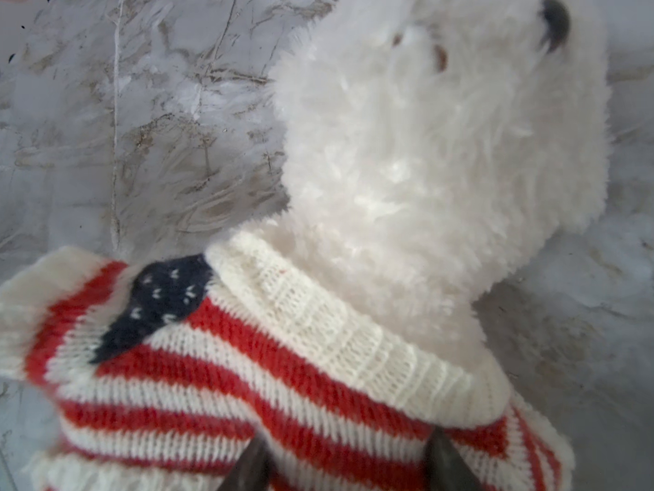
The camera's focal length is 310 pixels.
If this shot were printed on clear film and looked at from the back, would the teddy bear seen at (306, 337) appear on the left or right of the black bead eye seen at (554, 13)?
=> right
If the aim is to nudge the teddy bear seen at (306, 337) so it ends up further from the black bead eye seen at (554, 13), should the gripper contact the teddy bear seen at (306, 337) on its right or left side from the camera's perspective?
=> right
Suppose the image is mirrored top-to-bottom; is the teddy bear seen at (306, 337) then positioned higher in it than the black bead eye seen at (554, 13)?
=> yes
